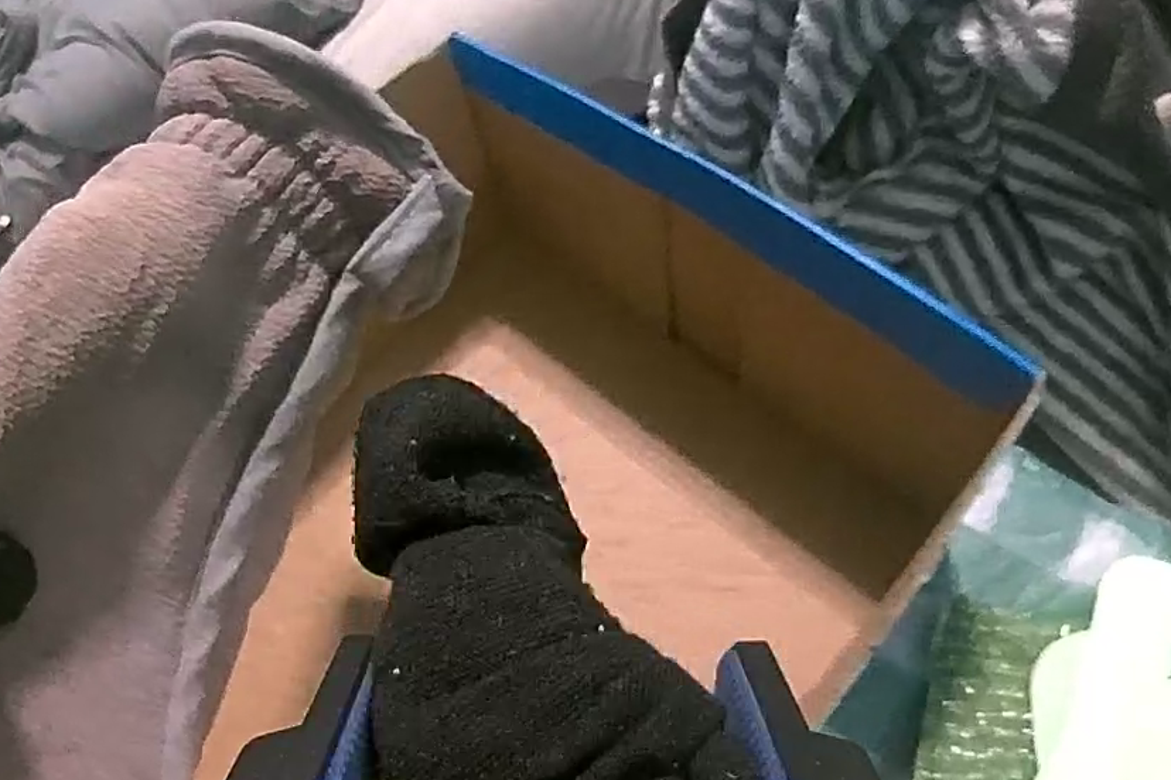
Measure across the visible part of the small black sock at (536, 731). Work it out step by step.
Real span: about 4.0 cm
Opposite edges: (377, 750), (720, 710)
Apparent span = sqrt((720 - 377)^2 + (750 - 710)^2) = 345 px
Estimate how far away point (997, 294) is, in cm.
44.8
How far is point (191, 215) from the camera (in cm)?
15.4
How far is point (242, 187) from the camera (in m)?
0.161
